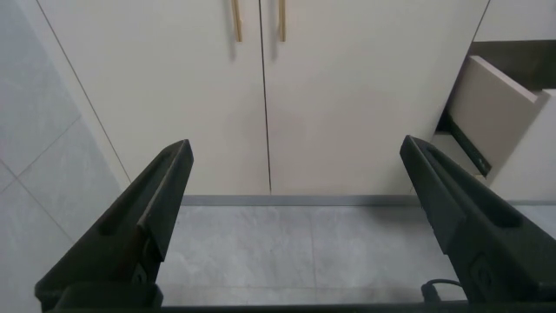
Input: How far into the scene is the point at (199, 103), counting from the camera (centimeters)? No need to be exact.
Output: It's about 63 cm away.
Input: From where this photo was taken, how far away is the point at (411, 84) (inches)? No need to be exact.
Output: It's about 23 in away.
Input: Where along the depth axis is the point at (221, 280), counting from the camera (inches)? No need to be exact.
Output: About 30 in from the camera.
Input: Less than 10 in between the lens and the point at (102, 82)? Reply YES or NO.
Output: NO.
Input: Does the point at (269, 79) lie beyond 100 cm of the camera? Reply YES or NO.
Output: NO.
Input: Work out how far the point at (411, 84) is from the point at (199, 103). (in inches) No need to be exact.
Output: 18 in
